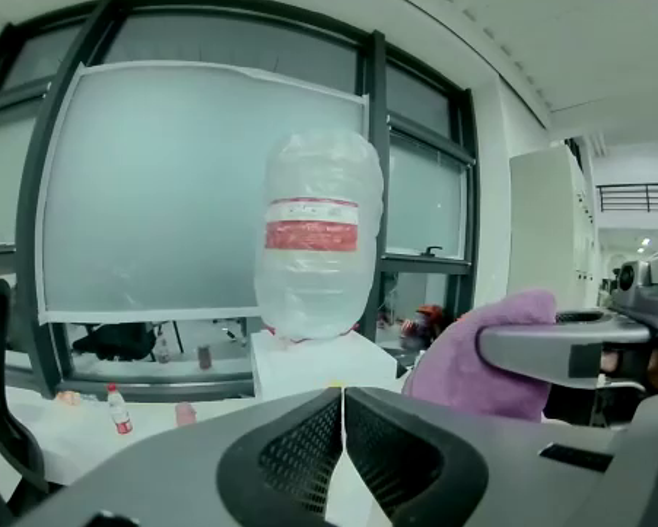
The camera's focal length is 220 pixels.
Question: When you look at this photo, can you tell me which of the two, the cloth @ (x=479, y=361) or the bottle @ (x=317, y=229), is positioned farther away from the camera that took it? Tell me briefly.
Answer: The more distant is the bottle.

Question: Depth of the surface at (x=248, y=167) from the viewer? Measure in inches. Tell me briefly.
Answer: I'd estimate 37.0in.

Question: Distance of the surface at (x=221, y=215) from the lens? Measure in inches. Tell me briefly.
Answer: Roughly 35.7in.

Question: Say whether the surface at (x=229, y=178) is located less than 70in from the camera that shot this. Write 1 for yes and 0 for no.
Answer: 1

Question: Which is the closer of the two, the surface at (x=399, y=94) or the surface at (x=307, y=107)? Tell me briefly.
Answer: The surface at (x=307, y=107) is closer.

Question: If I'm looking through this camera, how far away is the surface at (x=466, y=285)? Measure in inches. Tell me briefly.
Answer: 57.3in.

